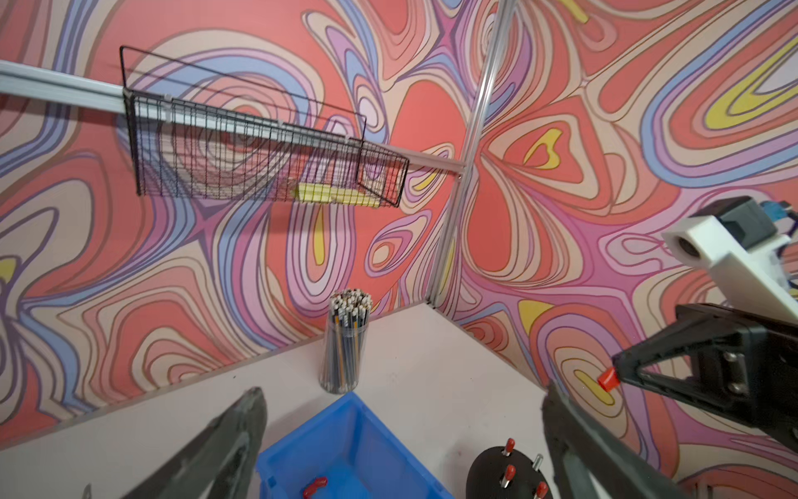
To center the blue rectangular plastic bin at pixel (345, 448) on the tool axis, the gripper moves 3.5 inches left and 15.3 inches down.
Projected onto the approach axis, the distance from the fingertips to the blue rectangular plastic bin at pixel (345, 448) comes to 7.9 inches.
